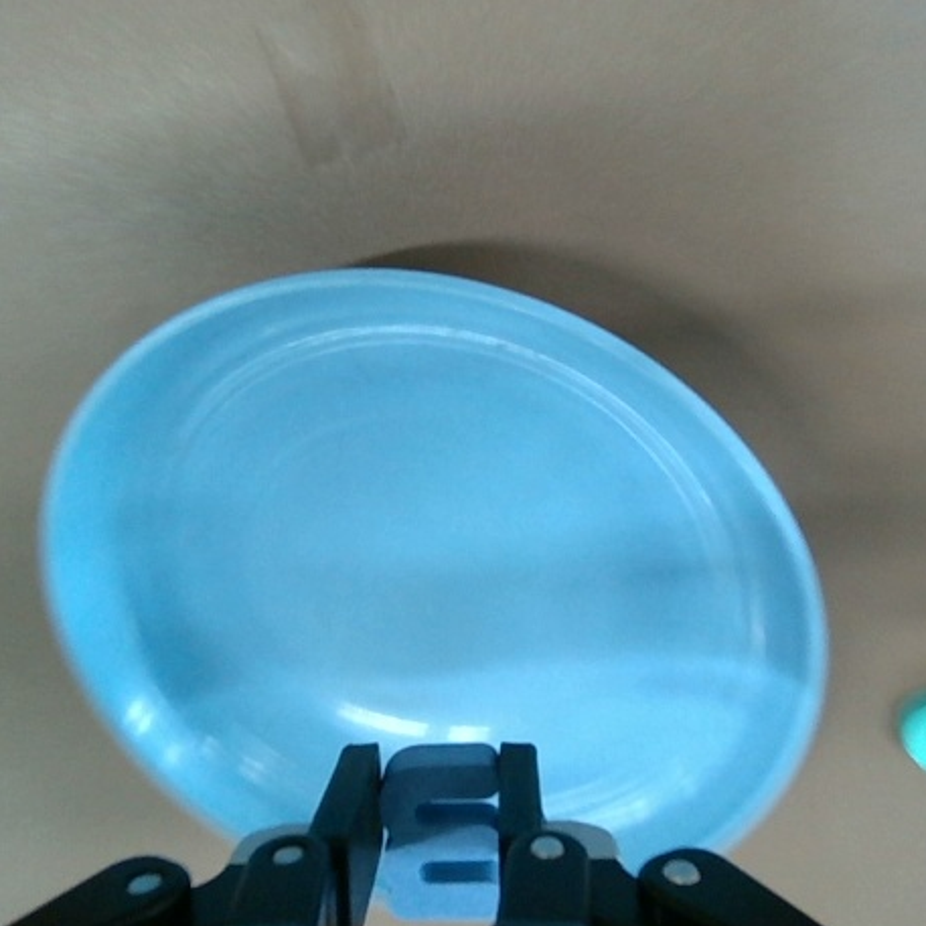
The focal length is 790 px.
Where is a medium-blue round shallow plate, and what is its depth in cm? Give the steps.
Pixel: (444, 546)
Edge pixels: (42, 531), (820, 593)
Size in the image = sqrt((820 - 42)^2 + (593 - 531)^2) = 780 px
Actual size ≈ 18.5 cm
Depth = focal length * actual size / size in the image = 790 * 18.5 / 780 = 18.7 cm
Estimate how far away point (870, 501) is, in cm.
18.5
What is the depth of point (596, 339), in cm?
15.2
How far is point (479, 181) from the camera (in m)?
0.16
